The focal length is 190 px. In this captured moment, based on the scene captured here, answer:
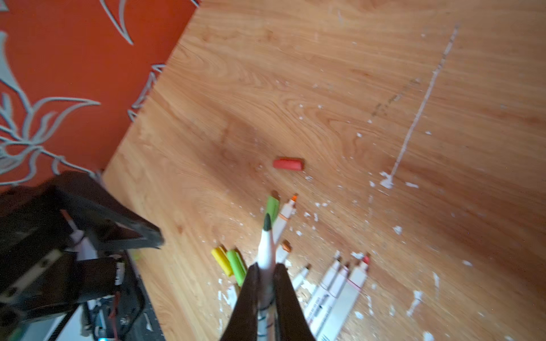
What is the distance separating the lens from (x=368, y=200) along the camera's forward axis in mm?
202

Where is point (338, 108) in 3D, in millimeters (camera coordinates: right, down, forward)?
(91, -68, 244)

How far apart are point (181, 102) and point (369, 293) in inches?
17.67

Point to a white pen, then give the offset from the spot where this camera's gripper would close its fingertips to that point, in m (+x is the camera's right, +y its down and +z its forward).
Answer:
(266, 245), offset (0.001, -0.017, -0.009)

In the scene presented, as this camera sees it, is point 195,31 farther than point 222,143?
Yes

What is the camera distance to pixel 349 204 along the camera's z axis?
0.210 m

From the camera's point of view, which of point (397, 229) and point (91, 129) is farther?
point (91, 129)

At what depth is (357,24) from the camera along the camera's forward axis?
26.1 cm

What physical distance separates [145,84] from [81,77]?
0.130 m

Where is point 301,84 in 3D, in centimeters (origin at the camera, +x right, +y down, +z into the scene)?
(5.1, -11.1, 28.1)

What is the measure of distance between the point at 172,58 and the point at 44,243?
0.475 meters

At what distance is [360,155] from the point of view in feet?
0.713

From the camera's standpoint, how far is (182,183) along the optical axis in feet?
1.161

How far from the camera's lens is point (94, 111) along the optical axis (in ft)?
1.590

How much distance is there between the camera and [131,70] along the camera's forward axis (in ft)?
1.640

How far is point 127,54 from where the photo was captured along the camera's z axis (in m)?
0.480

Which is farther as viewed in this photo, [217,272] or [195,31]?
[195,31]

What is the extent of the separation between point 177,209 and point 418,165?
1.167ft
